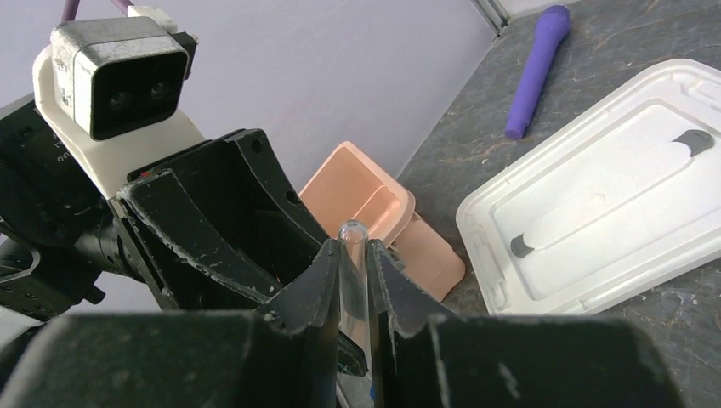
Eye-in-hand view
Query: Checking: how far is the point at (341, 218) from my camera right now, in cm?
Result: 65.0
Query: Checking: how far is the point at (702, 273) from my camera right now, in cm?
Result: 28.1
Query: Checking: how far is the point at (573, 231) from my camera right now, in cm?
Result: 37.4
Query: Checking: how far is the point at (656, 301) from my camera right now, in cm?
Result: 29.2
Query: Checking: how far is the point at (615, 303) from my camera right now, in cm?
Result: 30.6
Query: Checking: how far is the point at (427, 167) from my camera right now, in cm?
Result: 65.3
